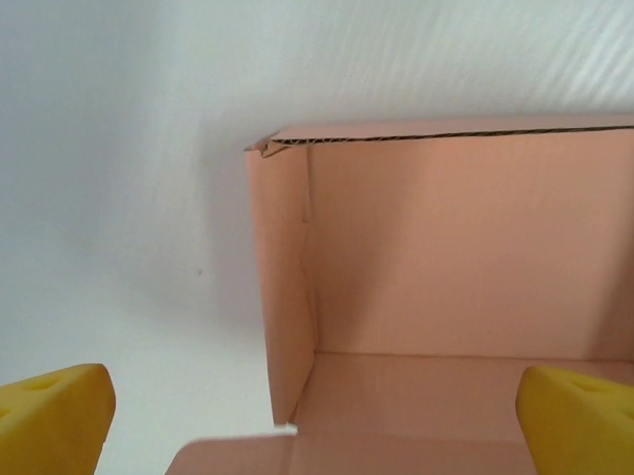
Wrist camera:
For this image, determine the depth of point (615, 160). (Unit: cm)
~14.4 cm
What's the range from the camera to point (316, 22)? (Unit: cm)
~13.7 cm
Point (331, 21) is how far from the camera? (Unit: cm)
~13.7 cm
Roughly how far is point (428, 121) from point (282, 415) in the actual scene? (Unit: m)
~0.115 m
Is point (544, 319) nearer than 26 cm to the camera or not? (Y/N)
Y
